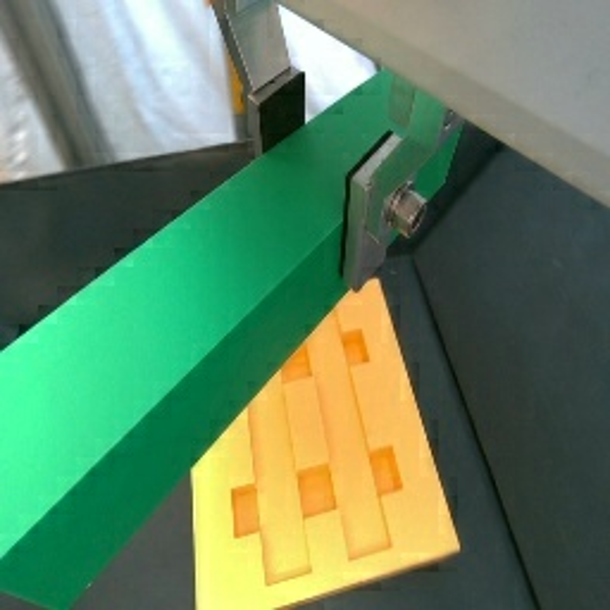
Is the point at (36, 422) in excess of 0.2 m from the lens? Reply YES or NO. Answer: NO
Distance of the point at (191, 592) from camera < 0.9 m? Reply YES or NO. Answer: YES
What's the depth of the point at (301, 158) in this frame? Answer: 0.149 m
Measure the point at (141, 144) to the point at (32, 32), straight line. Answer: 0.143 m
